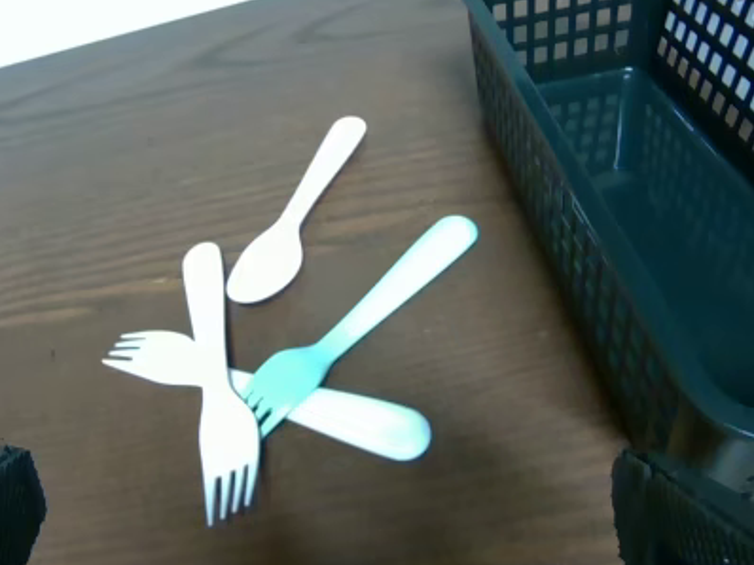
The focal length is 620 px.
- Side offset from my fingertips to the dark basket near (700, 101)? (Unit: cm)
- 20.2 centimetres right
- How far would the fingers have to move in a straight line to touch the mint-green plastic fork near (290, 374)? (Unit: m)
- around 0.164 metres
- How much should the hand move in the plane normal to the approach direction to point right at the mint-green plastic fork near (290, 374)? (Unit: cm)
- 1.1 centimetres left, 8.3 centimetres down
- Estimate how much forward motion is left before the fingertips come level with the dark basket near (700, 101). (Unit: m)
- around 0.256 metres
